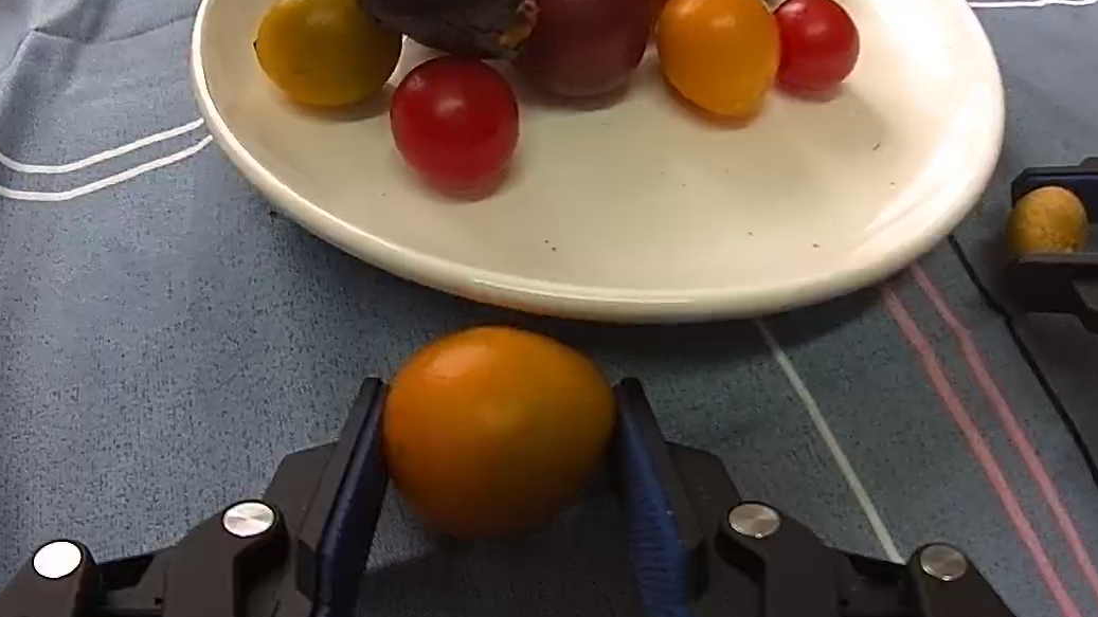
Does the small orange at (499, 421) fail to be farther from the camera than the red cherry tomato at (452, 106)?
yes
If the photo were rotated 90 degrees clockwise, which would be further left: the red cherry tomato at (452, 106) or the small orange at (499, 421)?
the small orange
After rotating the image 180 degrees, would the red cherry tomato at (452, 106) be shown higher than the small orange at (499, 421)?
no
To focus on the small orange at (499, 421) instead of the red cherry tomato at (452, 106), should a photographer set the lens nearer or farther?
nearer
